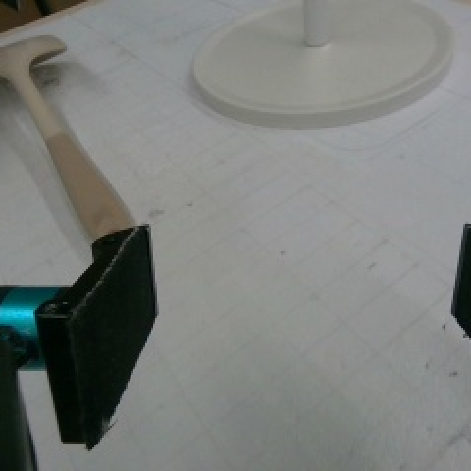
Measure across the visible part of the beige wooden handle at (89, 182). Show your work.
Real span ≈ 2.3 cm
Endpoints: (68, 196), (101, 175)
Span in the image = √((101 − 68)² + (196 − 175)²) = 39 px
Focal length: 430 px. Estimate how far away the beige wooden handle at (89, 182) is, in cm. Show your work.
Depth = focal length × real span / span in the image = 430 × 2.3 / 39 = 25.4 cm
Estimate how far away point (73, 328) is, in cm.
6.7
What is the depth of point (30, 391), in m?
0.183
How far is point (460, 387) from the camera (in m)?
0.159
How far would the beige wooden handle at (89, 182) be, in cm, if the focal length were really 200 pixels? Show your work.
Depth = focal length × real span / span in the image = 200 × 2.3 / 39 = 11.8 cm
